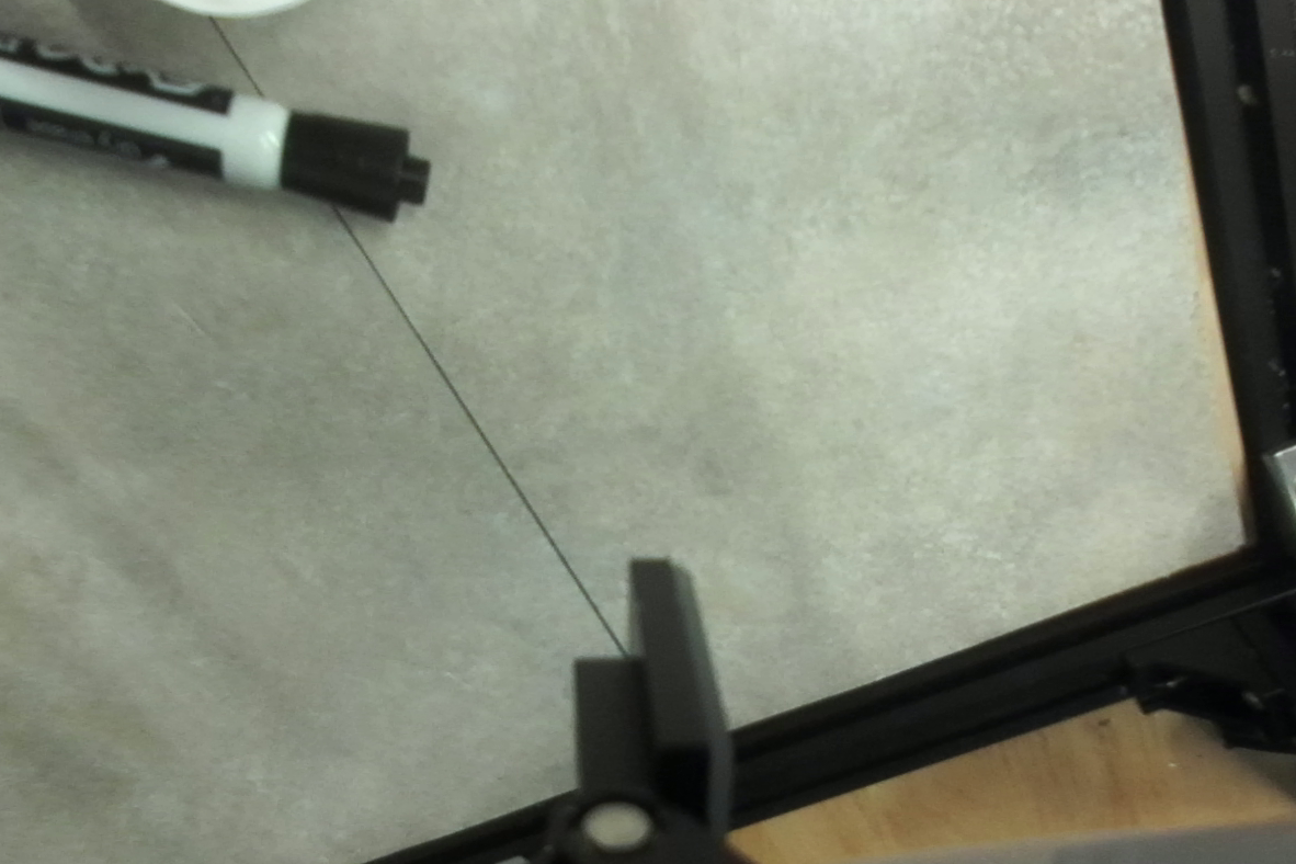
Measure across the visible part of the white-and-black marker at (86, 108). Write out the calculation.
True size ≈ 1.5 cm
Opposite edges: (78, 145), (99, 59)
Size in the image = √((99 − 78)² + (145 − 59)²) = 89 px
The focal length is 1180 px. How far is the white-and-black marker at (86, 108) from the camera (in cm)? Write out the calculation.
Depth = focal length × true size / size in the image = 1180 × 1.5 / 89 = 19.9 cm
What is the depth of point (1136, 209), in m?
0.25
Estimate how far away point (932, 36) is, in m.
0.23
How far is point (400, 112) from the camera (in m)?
0.23
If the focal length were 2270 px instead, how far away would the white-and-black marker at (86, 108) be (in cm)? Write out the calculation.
Depth = focal length × true size / size in the image = 2270 × 1.5 / 89 = 38.3 cm
